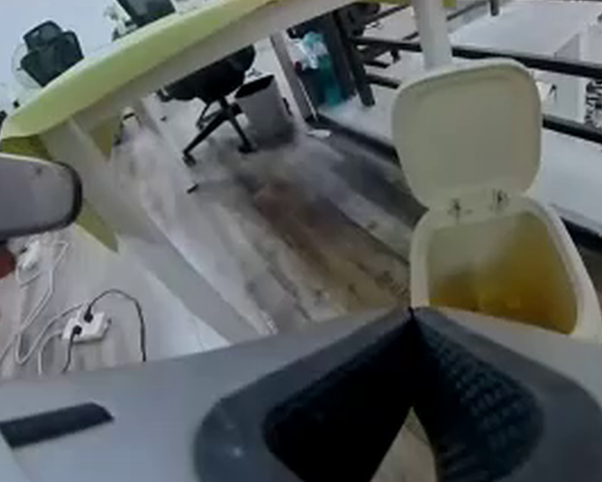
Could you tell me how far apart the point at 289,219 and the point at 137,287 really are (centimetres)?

68 cm

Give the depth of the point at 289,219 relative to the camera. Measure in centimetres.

129 cm

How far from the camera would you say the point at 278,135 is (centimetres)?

181 cm

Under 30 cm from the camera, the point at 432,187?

No

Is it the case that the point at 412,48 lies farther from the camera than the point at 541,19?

No

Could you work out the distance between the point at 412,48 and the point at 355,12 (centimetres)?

75 cm

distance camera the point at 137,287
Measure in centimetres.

142 cm

